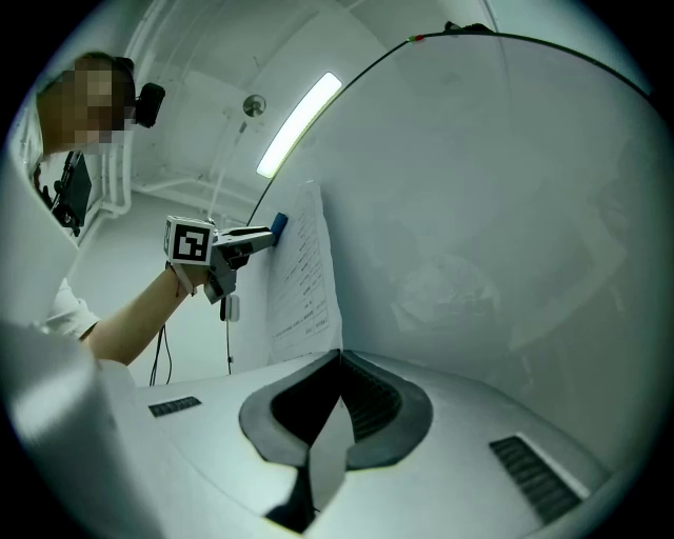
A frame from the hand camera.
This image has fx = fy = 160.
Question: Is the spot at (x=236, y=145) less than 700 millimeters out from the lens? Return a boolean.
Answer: False

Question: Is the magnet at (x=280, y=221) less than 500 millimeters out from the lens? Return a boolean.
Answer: True

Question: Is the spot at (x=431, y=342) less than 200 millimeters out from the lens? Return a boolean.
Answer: True

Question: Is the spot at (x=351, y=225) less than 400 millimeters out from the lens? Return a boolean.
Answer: True

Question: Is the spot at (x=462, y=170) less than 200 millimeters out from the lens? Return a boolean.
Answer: True

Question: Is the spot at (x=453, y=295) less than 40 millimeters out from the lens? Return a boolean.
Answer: False

